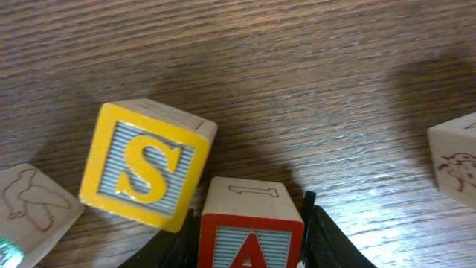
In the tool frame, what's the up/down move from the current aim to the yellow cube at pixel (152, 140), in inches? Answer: Up: 1.7 in.
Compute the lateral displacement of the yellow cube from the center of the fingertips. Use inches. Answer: Left: 0.9 in.
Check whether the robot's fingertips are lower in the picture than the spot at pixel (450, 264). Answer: No.
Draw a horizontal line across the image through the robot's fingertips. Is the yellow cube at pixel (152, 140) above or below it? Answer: Above.
